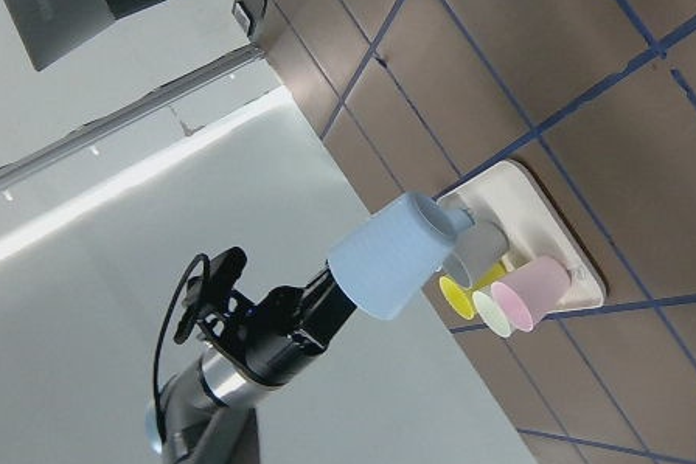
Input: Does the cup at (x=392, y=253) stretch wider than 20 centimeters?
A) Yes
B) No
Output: B) No
